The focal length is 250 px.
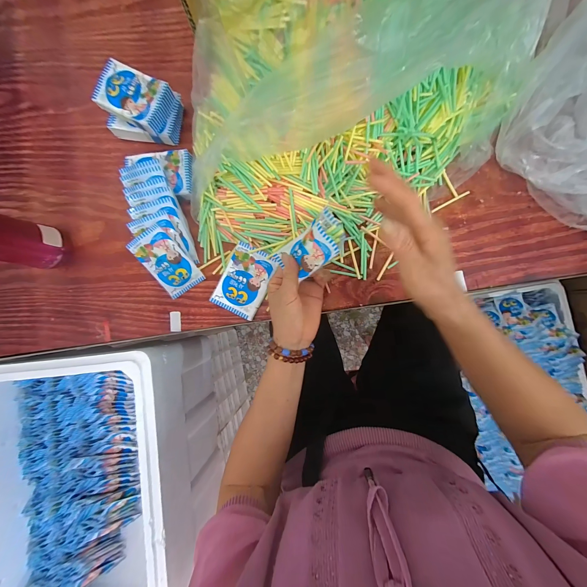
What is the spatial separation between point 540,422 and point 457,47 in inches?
15.52

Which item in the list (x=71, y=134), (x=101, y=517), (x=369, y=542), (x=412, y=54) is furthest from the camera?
(x=101, y=517)

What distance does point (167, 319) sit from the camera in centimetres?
40.0

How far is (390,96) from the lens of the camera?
0.254 metres

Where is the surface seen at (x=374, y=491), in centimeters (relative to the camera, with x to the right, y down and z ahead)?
(7.7, 18.7, 23.2)

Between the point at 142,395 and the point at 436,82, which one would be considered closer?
the point at 436,82

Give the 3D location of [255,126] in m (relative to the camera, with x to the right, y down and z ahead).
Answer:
(-0.052, -0.228, 0.337)

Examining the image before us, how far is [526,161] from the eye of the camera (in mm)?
309

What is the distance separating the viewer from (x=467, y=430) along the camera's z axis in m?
0.413

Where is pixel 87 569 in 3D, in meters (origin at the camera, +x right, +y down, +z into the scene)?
(-0.424, 0.568, 0.506)

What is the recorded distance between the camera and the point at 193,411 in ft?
1.597

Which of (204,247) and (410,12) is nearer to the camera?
(410,12)

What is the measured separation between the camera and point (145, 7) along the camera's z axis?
1.403 feet

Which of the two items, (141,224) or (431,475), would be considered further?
(141,224)

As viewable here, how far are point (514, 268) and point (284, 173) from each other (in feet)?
1.178

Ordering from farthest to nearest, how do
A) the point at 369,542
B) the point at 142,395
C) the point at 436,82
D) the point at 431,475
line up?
1. the point at 142,395
2. the point at 436,82
3. the point at 431,475
4. the point at 369,542

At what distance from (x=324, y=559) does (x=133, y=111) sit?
576 millimetres

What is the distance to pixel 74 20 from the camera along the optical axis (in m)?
0.430

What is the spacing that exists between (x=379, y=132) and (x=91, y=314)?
0.527 m

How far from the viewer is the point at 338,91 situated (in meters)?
0.310

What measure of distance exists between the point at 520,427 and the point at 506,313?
1.806 feet

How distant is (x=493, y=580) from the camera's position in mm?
166

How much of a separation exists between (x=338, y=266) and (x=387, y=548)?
0.991 ft
